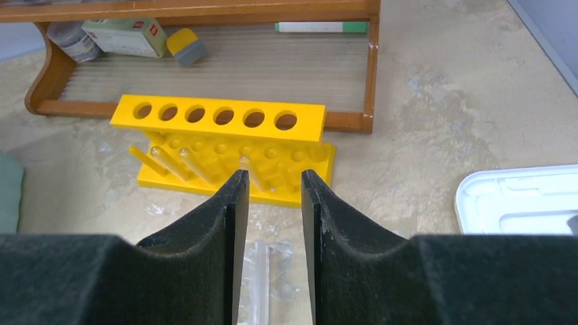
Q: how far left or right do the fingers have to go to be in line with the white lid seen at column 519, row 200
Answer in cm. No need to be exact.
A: right by 23 cm
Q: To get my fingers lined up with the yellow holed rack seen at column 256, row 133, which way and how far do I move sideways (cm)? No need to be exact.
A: left by 2 cm
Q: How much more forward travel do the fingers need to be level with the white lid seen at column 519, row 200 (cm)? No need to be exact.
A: 7 cm
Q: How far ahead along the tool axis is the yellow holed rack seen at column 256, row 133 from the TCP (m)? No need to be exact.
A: 0.12 m
